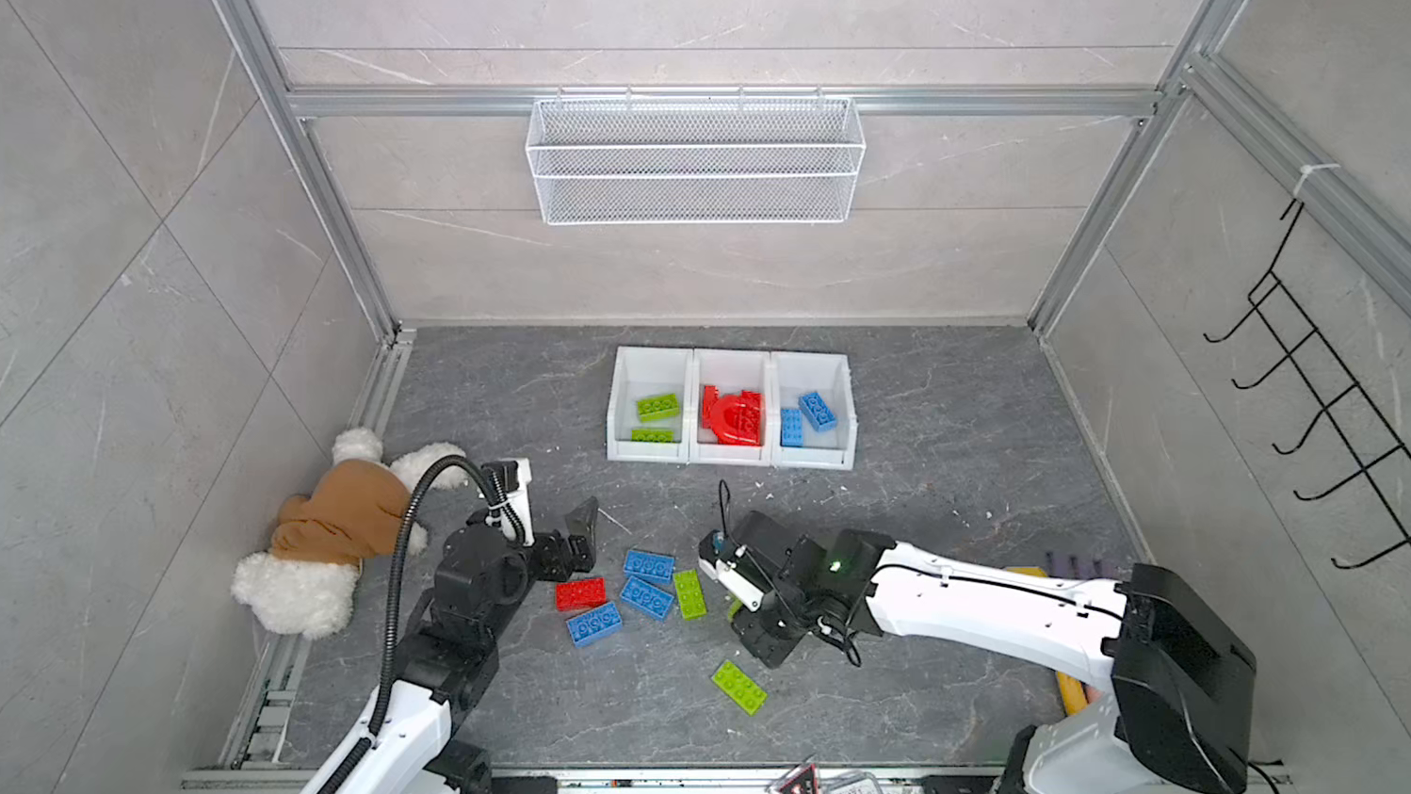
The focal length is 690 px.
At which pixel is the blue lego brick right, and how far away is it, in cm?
(792, 424), 107.3 cm
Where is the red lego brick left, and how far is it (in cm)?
(571, 594), 89.4 cm
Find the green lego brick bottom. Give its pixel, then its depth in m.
(741, 689), 0.832 m
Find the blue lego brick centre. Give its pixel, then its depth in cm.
(640, 595), 89.9 cm
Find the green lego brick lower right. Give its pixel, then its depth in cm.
(652, 408), 108.6 cm
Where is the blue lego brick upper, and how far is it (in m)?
(660, 568), 0.921 m
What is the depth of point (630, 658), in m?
0.860
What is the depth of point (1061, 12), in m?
0.865
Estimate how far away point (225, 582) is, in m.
0.849
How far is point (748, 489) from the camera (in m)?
1.020
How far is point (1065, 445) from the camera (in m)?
1.079
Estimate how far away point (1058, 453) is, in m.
1.062
